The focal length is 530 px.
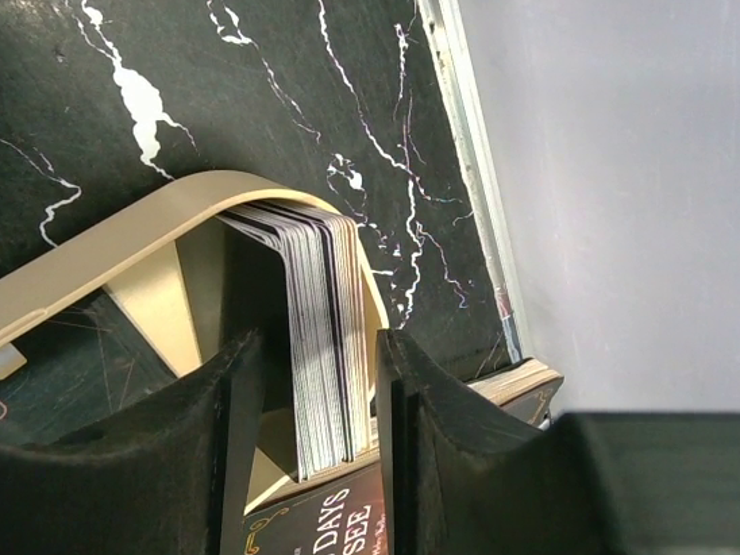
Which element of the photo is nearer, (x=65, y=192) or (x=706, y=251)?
(x=65, y=192)

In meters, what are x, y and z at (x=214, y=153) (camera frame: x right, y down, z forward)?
(-0.052, -0.041, 0.175)

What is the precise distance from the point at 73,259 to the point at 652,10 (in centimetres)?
20.4

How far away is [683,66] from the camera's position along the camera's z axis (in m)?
0.191

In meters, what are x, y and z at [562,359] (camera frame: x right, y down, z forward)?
(0.139, 0.060, 0.389)

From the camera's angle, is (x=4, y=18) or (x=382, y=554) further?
(x=382, y=554)

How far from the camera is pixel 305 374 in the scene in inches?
5.89

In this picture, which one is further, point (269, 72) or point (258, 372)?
point (269, 72)

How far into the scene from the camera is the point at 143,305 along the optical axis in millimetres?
172

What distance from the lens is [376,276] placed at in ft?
0.779

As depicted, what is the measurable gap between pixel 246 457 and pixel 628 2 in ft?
0.650

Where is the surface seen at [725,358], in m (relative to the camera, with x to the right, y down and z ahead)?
(0.173, 0.039, 0.263)

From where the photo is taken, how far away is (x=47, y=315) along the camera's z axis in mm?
121

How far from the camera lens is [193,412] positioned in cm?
8.3

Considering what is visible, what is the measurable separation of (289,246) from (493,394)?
20.4cm

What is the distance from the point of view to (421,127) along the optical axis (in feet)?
0.734

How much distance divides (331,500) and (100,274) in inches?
6.57

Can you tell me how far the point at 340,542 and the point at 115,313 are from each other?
177mm

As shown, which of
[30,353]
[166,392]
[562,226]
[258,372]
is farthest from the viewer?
[562,226]

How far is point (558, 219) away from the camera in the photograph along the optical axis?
29.7 centimetres

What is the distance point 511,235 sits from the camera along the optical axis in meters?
0.326

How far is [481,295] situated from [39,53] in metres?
0.221

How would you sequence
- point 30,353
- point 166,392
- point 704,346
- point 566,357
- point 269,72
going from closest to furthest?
point 166,392 → point 30,353 → point 269,72 → point 704,346 → point 566,357
